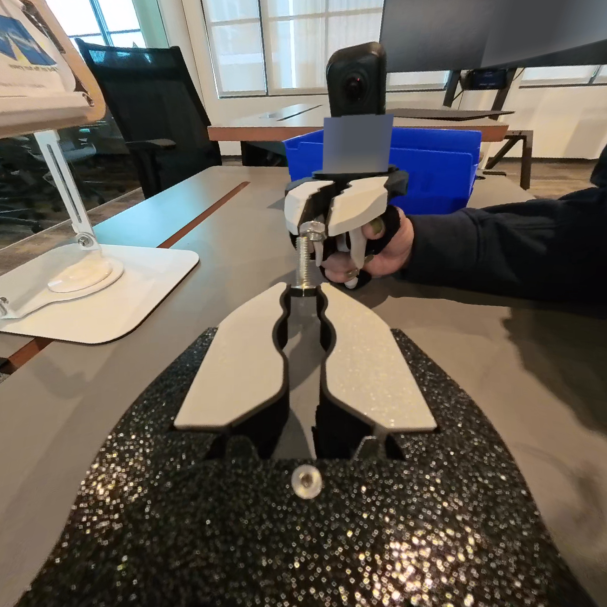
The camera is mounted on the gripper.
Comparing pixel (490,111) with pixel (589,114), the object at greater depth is pixel (589,114).
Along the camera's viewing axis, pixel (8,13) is 23 cm out.
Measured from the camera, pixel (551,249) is 23 cm away.
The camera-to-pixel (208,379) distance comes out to 8 cm.
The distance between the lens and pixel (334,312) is 10 cm.
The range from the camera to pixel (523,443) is 16 cm.
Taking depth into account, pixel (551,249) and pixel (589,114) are 454 cm apart.
